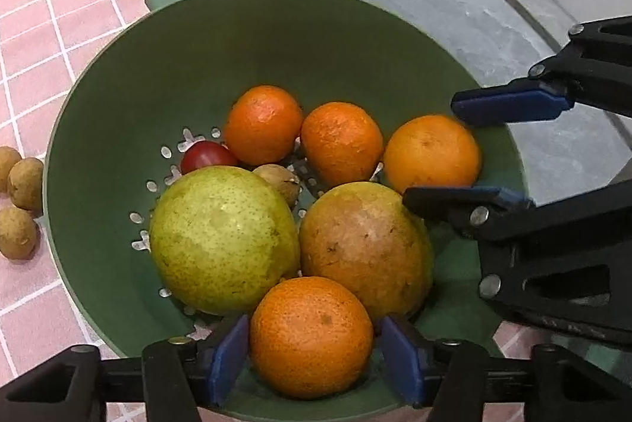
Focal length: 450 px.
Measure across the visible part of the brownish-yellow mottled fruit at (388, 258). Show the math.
Actual size ≈ 6.4 cm
Endpoints: (311, 206), (431, 287)
Apparent size = √((431 − 311)² + (287 − 206)²) = 145 px
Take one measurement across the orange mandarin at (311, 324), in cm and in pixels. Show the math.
Actual size ≈ 4.3 cm
Endpoints: (311, 277), (311, 399)
Apparent size = 399 − 277 = 122 px
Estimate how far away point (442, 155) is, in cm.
18.4
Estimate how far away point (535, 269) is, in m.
0.119
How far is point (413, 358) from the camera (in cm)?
10.8
